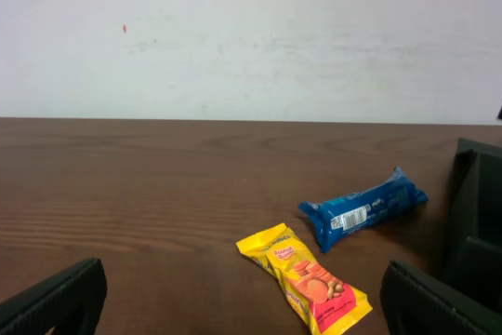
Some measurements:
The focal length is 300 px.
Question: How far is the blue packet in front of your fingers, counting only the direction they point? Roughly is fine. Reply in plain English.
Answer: In the gripper's forward direction, the gap from the tips to the blue packet measures 19 cm.

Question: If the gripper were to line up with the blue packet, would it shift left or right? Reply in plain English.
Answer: In the photo, the blue packet is found to the right of the gripper.

